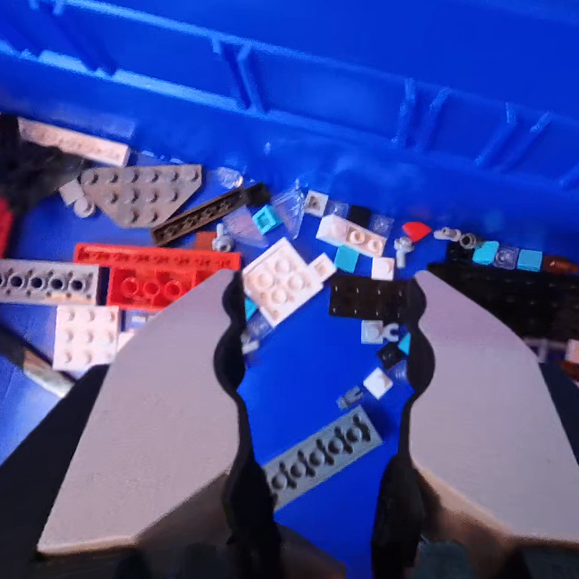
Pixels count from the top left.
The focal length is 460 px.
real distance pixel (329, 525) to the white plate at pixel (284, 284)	0.090m.
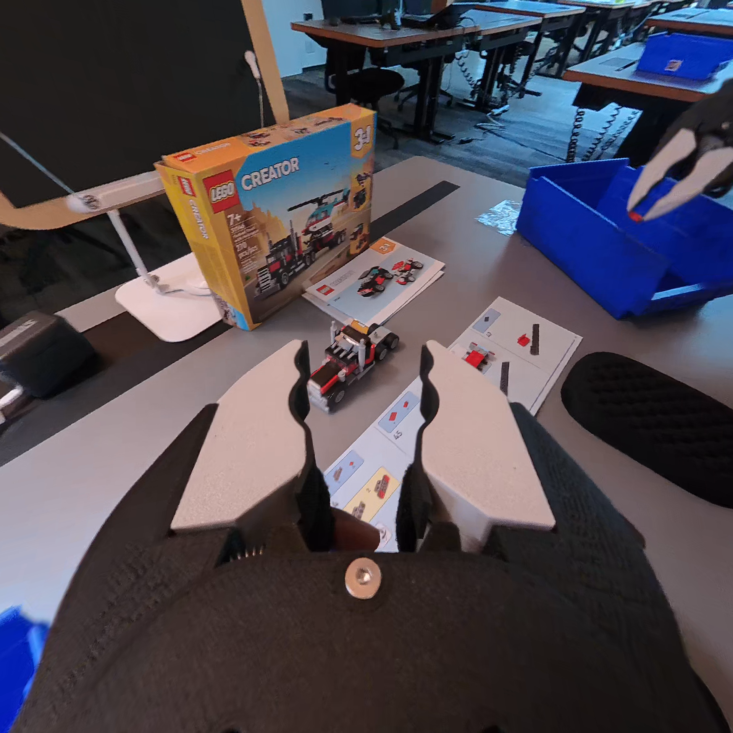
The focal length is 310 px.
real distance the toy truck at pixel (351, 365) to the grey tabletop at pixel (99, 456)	0.261m.
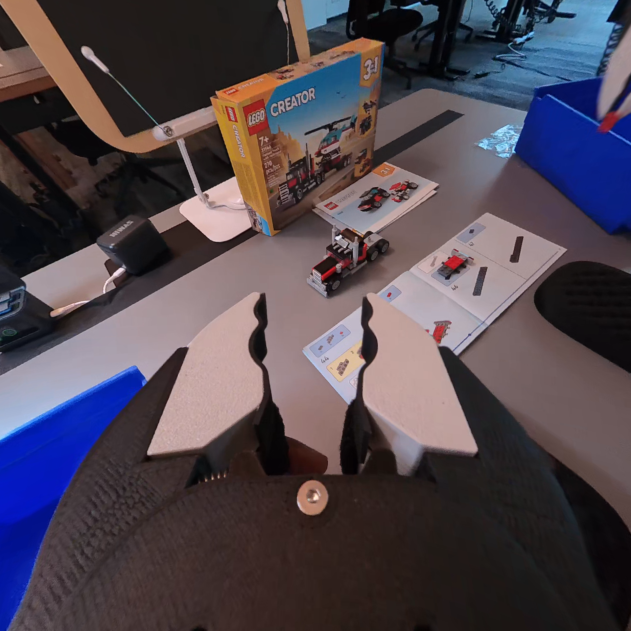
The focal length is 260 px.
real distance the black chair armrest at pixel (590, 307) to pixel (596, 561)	0.250m.
